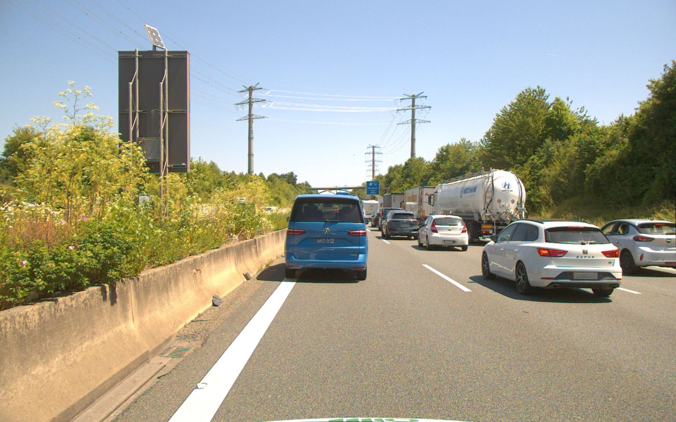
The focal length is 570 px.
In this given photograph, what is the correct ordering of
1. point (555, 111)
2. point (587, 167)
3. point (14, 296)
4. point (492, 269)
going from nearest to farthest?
point (14, 296), point (492, 269), point (587, 167), point (555, 111)

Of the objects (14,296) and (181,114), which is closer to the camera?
(14,296)

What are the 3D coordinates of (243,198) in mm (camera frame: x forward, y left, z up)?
(16722, 2955, 257)

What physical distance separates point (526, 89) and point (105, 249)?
229ft

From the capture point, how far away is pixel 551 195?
5405cm

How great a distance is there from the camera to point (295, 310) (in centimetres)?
883

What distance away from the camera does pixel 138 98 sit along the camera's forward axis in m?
10.2

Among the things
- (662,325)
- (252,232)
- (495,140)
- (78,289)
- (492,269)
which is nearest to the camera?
(78,289)

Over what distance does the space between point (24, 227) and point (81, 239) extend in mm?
441

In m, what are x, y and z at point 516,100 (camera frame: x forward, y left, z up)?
(73.25, -22.25, 13.17)

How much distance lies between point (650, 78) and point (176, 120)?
37863 mm

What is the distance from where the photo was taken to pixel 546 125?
64.0 metres

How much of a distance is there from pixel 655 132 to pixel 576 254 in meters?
31.1

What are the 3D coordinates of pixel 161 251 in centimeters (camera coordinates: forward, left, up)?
(740, 238, -54)

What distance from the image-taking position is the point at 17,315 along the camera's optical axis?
3885mm

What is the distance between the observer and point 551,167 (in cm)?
5559

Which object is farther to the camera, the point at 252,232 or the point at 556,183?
the point at 556,183

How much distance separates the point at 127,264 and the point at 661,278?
520 inches

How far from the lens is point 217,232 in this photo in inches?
430

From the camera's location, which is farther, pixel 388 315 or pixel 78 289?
pixel 388 315

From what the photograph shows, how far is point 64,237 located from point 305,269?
25.9 ft

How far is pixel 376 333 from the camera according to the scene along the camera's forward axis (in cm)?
704

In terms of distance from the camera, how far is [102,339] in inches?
201
